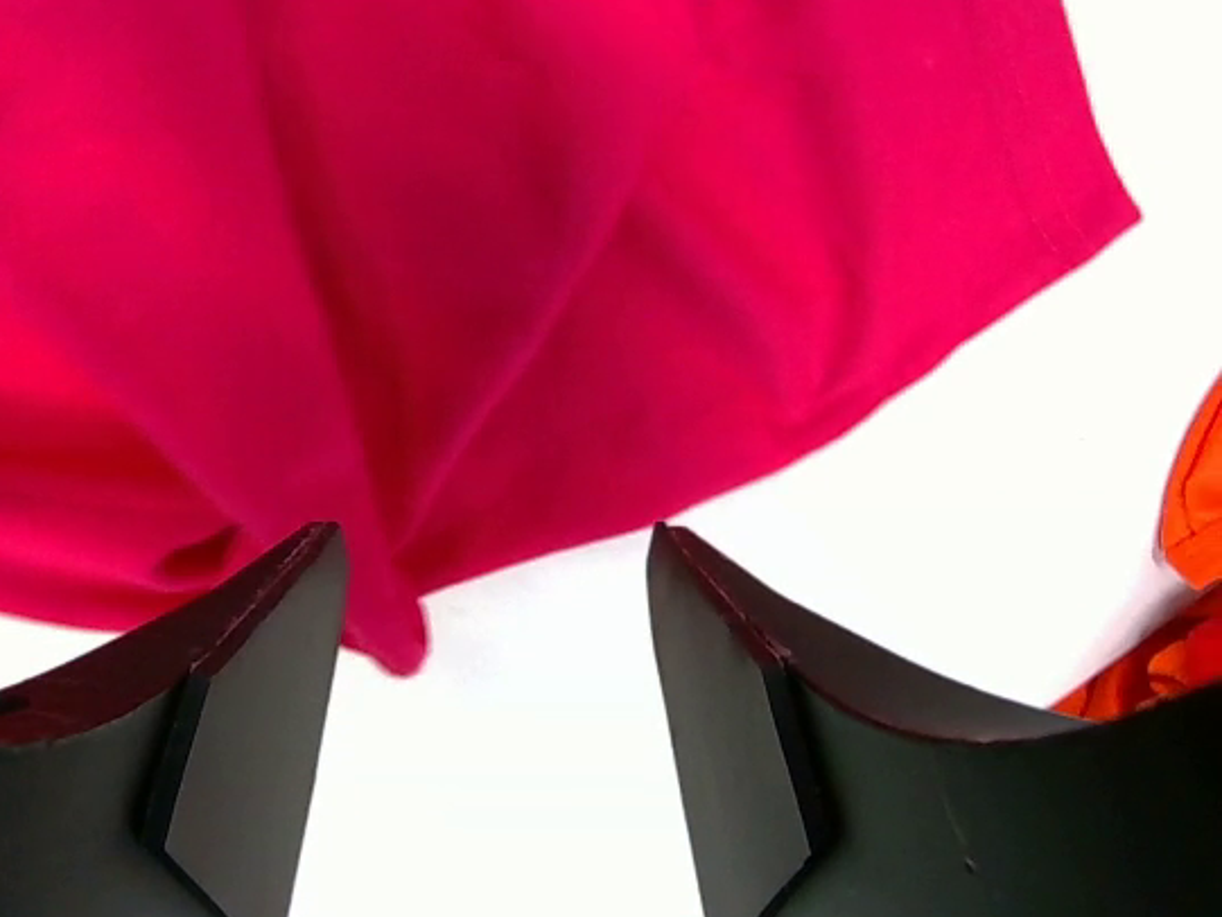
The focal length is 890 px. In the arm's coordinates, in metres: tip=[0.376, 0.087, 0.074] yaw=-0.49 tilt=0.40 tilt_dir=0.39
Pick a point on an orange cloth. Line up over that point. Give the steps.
Orange cloth: at (1180, 658)
Where the gripper would land: (417, 360)
Offset right in the image ≈ 0.280 m
Offset up in the image ≈ -0.161 m
Image right, in the arm's axes = (cos(yaw), sin(yaw)) = (cos(-0.49), sin(-0.49)) = (0.882, -0.471)
Image up, in the arm's axes = (-sin(yaw), cos(yaw)) = (0.471, 0.882)
Move = offset right · image right + offset up · image up = 0.280 · (0.882, -0.471) + (-0.161) · (0.471, 0.882) = (0.171, -0.274) m
Target = tip + move = (0.376, 0.087) + (0.171, -0.274) = (0.547, -0.187) m
Length of the move = √(0.171² + (-0.274)²) = 0.323 m
Lined up already (within 0.02 m)? 0.323 ≥ 0.02, so no
